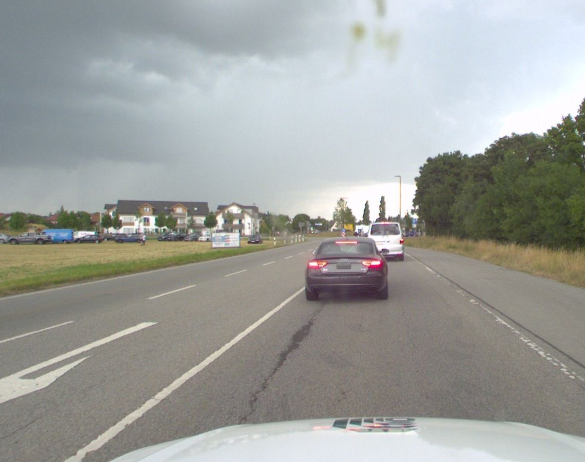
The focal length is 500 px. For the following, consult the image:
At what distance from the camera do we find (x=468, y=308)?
29.9ft

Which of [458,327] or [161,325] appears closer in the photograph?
[458,327]

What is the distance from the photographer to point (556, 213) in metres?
26.0

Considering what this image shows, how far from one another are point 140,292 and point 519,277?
11.9 meters

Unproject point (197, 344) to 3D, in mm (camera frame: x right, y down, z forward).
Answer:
(-1237, 1544, 7194)

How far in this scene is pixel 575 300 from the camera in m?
10.3

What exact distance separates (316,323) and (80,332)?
3.69m

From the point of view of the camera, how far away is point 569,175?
1043 inches

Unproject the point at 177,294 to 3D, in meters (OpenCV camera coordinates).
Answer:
(-2.79, 1.59, 13.35)

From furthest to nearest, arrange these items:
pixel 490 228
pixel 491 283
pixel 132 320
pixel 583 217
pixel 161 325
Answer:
pixel 490 228 → pixel 583 217 → pixel 491 283 → pixel 132 320 → pixel 161 325

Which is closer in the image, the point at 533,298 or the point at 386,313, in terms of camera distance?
the point at 386,313

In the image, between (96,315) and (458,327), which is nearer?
(458,327)

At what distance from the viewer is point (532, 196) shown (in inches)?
1245

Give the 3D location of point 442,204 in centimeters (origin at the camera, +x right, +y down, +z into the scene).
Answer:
(1806, -311, 5760)

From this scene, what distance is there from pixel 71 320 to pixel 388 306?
230 inches

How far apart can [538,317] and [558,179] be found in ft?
75.8

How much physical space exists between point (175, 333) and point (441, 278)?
31.5 ft

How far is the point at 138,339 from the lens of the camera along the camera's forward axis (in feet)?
25.6

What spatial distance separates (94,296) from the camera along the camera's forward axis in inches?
543

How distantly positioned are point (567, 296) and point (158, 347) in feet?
30.2

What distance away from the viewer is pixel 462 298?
418 inches

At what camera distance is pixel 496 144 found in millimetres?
56562

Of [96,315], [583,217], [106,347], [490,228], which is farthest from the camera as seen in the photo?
[490,228]
